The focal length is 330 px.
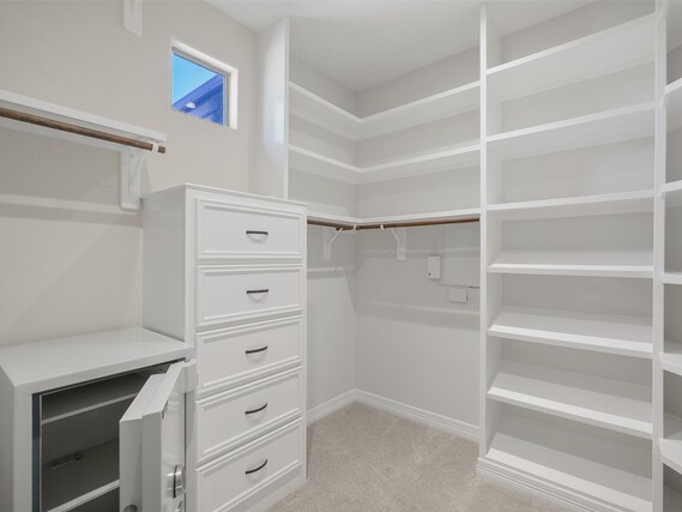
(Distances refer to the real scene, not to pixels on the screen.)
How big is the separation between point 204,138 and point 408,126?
1.46 meters

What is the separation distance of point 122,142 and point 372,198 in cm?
181

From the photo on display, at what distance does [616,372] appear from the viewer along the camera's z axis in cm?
171

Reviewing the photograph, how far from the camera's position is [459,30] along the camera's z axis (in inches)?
81.8

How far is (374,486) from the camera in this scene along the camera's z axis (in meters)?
1.76

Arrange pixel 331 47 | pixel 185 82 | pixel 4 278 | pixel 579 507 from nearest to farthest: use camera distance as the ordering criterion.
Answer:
1. pixel 4 278
2. pixel 579 507
3. pixel 185 82
4. pixel 331 47

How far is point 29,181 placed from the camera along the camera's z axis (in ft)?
4.40

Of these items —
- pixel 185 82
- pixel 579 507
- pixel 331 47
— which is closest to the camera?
pixel 579 507

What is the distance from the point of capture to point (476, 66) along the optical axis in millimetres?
2234

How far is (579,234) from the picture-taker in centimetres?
181

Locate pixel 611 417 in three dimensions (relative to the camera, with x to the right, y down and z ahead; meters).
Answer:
(1.25, 0.75, 1.49)

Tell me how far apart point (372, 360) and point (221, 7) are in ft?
8.53

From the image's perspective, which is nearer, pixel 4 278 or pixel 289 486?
pixel 4 278

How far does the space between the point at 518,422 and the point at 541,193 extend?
1417 mm

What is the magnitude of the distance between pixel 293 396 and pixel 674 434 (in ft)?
5.57

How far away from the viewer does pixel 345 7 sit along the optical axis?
193cm

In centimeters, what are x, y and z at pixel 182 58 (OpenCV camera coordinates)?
(-87, -109, 188)

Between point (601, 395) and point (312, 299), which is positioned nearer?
point (601, 395)

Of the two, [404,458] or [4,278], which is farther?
[404,458]

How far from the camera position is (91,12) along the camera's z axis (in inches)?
58.8

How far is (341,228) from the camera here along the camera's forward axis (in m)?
2.50

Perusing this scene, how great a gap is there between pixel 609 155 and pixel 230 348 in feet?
7.03

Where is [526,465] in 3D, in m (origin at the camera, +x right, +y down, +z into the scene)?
(0.98, 1.10, 1.72)
